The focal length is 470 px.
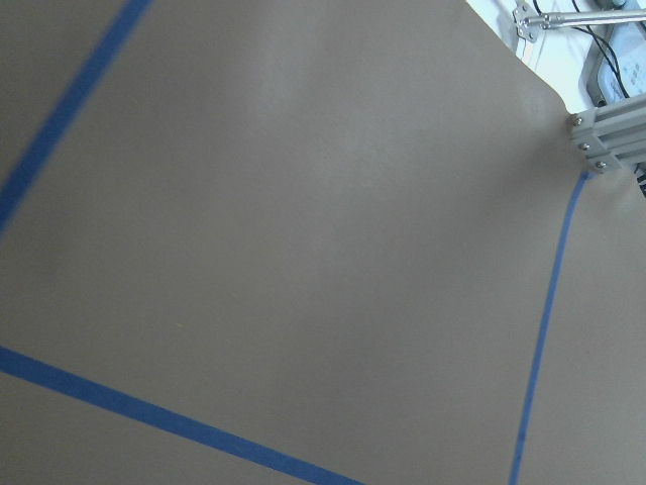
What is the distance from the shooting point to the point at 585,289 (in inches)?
18.28

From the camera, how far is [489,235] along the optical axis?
39.8cm

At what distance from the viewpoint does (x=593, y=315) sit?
1.529 feet

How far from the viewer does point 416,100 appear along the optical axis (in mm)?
368

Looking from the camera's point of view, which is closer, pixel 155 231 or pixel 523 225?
pixel 155 231

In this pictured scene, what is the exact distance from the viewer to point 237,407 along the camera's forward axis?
27.3 centimetres

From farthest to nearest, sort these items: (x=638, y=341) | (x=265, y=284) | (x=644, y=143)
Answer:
1. (x=638, y=341)
2. (x=644, y=143)
3. (x=265, y=284)

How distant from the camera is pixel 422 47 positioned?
1.234ft

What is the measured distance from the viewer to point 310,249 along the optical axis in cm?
30.8

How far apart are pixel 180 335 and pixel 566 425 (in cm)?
36.5

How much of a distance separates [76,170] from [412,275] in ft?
0.758

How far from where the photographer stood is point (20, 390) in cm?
22.0

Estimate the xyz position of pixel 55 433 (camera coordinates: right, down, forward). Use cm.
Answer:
(-13.0, 9.2, 22.5)

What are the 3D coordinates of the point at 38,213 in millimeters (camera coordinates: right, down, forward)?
(-140, -15, 230)

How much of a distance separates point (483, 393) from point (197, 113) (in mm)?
301

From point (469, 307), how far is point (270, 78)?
23.3 centimetres

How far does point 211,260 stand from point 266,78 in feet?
0.403

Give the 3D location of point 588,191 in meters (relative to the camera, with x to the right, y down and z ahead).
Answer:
(0.275, -0.055, 0.484)

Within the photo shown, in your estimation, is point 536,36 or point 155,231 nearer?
point 155,231

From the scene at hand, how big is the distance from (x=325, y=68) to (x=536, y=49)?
43.8 cm

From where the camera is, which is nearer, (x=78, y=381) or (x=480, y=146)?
(x=78, y=381)

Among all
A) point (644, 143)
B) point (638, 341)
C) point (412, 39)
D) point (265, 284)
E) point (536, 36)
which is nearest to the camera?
point (265, 284)

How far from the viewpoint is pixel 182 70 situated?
27.3cm
